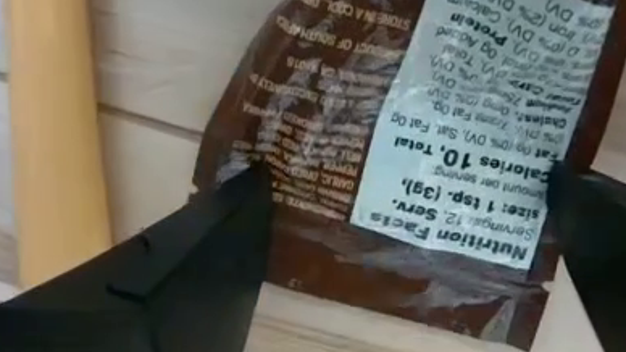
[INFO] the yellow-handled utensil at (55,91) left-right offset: Left 7 centimeters.
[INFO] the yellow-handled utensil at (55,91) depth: 10 centimeters.
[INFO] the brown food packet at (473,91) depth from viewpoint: 10 centimeters.
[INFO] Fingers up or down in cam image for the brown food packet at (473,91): Up.
